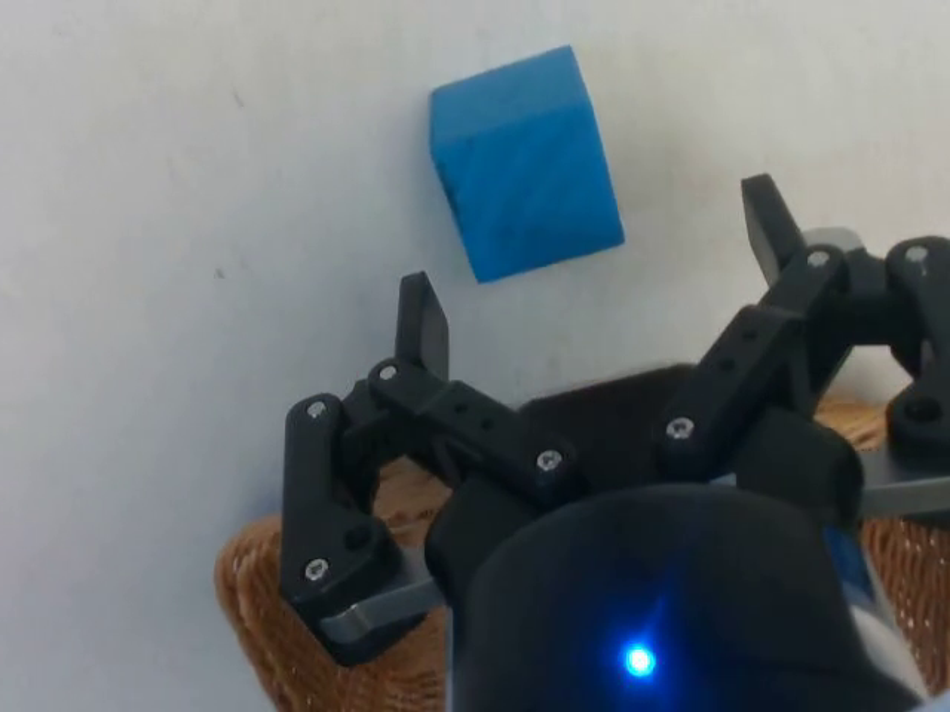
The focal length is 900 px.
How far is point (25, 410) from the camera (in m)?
0.38
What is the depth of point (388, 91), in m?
0.30
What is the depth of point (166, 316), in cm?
35.5
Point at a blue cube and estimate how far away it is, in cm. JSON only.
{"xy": [527, 162], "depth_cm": 26.1}
